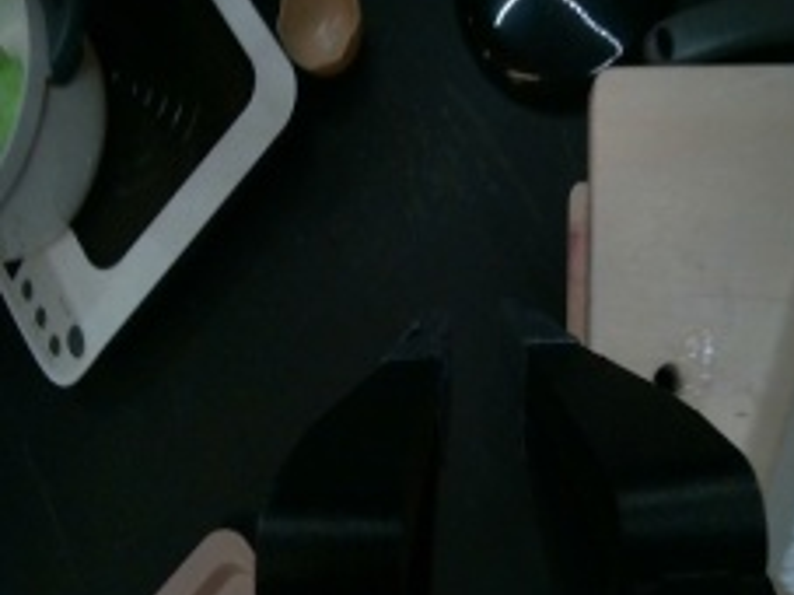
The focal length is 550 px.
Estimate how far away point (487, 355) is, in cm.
28.7
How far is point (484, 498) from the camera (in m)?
0.277
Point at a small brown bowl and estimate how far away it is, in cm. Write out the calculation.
Pixel: (320, 22)
Opposite edges: (278, 19), (362, 19)
Apparent span = 362 - 278 = 84 px
Real span ≈ 5.0 cm
Distance from the camera = focal length · real span / apparent span = 550 · 5.0 / 84 = 32.7 cm
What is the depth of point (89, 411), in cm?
31.8
